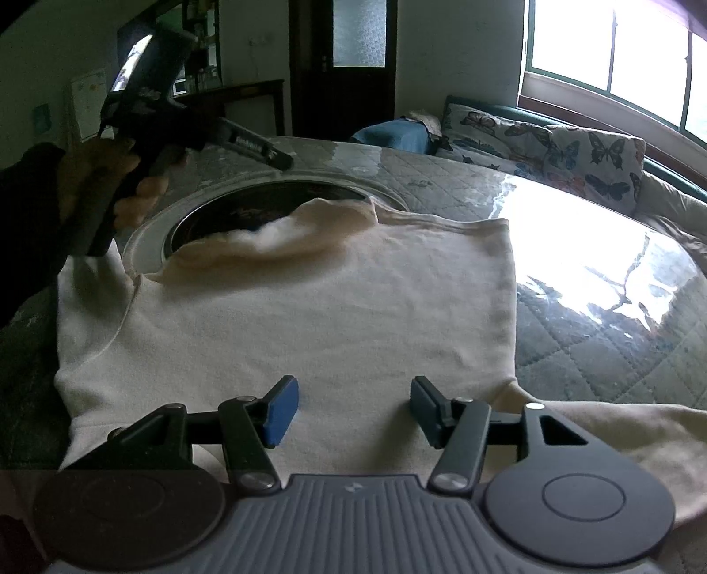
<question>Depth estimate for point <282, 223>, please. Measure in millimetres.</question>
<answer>291 mm</answer>
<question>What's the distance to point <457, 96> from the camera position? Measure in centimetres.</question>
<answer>160.5 cm</answer>
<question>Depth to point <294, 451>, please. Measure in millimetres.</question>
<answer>142 mm</answer>
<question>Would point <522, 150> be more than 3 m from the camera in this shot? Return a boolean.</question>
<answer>False</answer>
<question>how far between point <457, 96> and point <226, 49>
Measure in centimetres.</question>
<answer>203.3 cm</answer>
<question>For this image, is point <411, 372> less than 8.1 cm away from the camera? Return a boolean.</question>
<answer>False</answer>
